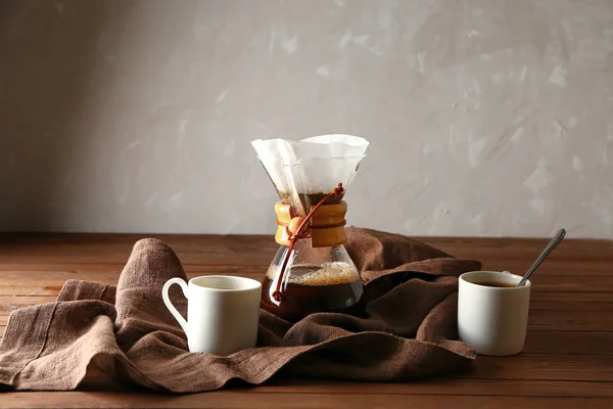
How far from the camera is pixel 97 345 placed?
0.85 metres

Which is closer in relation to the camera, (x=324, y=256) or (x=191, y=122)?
(x=324, y=256)

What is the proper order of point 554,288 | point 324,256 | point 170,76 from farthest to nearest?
point 170,76, point 554,288, point 324,256

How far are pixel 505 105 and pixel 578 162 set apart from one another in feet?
0.78

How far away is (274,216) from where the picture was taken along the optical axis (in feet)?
6.61

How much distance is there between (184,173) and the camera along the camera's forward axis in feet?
6.63

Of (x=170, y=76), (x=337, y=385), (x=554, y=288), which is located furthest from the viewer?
(x=170, y=76)

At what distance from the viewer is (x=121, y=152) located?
6.56 ft

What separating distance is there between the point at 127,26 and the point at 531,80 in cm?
100

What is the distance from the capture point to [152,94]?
6.50ft

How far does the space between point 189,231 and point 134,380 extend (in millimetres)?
1214

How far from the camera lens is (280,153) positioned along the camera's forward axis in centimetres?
102

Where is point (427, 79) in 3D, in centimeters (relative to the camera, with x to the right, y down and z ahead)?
(30, -31, 199)

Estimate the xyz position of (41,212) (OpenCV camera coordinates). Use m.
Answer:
(-0.66, 0.02, 2.01)

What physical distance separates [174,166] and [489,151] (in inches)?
31.2

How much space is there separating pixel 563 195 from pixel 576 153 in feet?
0.36

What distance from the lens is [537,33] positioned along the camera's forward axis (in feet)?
6.48

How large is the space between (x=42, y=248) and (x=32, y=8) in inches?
24.0

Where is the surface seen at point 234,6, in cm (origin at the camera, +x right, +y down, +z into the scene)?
(-18, -48, 196)

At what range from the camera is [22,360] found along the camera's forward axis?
0.90 metres

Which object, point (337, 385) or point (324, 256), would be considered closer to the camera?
point (337, 385)

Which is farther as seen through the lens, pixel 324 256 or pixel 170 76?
pixel 170 76

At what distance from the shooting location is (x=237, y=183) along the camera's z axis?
202 cm
